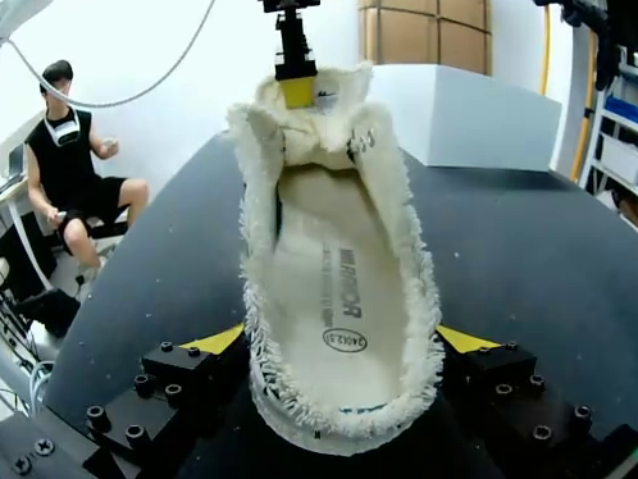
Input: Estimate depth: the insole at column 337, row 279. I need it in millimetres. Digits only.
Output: 127
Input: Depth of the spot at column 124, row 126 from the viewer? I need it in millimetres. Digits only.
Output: 1285
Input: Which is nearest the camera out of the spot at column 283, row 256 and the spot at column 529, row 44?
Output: spot at column 283, row 256
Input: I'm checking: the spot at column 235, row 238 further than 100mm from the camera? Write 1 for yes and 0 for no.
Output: 1
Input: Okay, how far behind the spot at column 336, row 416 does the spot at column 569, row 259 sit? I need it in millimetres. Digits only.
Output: 99
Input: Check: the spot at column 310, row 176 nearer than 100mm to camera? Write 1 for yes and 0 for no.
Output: 0
